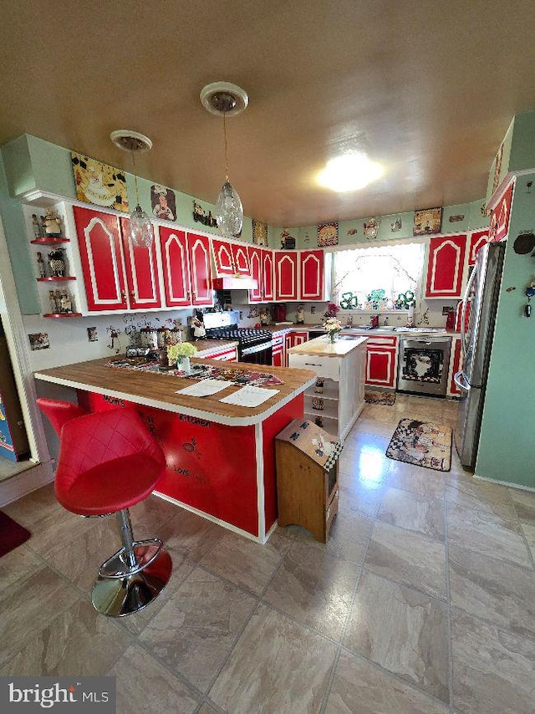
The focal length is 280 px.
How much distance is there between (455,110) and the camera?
5.70ft

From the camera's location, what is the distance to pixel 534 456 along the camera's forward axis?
6.83ft

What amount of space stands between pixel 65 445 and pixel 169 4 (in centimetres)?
188

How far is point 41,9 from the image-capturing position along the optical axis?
1.08m

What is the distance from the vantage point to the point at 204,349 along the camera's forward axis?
3020mm

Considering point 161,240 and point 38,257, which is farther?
point 161,240

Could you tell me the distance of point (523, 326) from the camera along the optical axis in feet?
6.56

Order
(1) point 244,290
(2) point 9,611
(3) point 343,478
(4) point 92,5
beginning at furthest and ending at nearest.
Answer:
1. (1) point 244,290
2. (3) point 343,478
3. (2) point 9,611
4. (4) point 92,5

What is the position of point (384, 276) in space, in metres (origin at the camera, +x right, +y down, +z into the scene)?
(1.92, -1.32, 4.62)

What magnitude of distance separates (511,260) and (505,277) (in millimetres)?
119

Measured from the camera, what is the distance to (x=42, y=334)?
228cm

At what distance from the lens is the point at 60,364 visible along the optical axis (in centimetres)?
242

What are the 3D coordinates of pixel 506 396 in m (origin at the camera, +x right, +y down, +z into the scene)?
(1.79, 0.30, 2.12)

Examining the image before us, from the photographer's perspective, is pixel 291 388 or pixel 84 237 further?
pixel 84 237

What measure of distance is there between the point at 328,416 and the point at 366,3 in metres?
2.74

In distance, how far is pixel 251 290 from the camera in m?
4.37

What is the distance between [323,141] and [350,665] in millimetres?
2965

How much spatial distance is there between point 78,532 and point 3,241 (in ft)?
6.87

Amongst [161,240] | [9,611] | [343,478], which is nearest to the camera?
[9,611]

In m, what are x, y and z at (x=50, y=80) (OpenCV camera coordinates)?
(-1.10, -1.40, 1.43)

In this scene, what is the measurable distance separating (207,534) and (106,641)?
648 millimetres

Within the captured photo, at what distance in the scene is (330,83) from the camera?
1485 millimetres

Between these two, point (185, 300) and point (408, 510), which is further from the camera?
point (185, 300)
